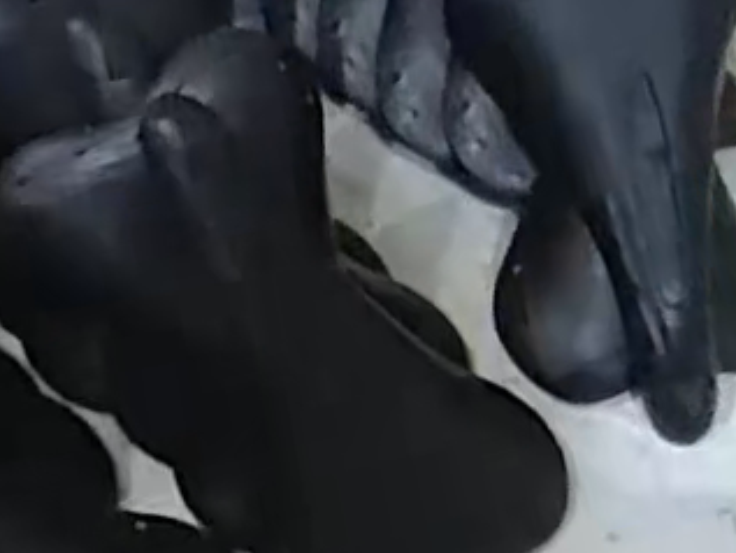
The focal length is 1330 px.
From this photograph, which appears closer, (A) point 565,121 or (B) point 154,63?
(B) point 154,63

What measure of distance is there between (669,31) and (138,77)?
243mm

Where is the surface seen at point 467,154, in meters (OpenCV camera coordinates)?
(0.051, -0.062, 0.674)

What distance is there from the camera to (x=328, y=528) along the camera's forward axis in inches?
23.48

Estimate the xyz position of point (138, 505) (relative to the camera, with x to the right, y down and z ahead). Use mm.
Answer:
(-105, 105, 616)

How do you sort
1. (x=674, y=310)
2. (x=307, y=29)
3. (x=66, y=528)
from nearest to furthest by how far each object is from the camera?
(x=66, y=528) → (x=674, y=310) → (x=307, y=29)

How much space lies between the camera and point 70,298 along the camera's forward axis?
602 millimetres

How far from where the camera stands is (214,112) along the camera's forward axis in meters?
0.560

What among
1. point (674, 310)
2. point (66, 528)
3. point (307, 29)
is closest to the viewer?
point (66, 528)

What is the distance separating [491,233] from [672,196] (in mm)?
129

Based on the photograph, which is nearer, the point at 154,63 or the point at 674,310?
the point at 154,63

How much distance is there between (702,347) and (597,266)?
6.4cm

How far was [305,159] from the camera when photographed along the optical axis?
0.605m

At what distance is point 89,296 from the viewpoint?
0.598 meters

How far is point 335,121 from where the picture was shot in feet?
2.496

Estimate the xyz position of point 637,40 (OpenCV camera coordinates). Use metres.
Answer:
(0.122, -0.106, 0.595)

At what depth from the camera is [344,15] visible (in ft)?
2.301

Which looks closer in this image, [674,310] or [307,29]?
[674,310]

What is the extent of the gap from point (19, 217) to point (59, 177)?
1.23 inches

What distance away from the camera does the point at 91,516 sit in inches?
23.14

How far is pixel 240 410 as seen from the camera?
59.3cm

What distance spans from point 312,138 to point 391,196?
0.136m
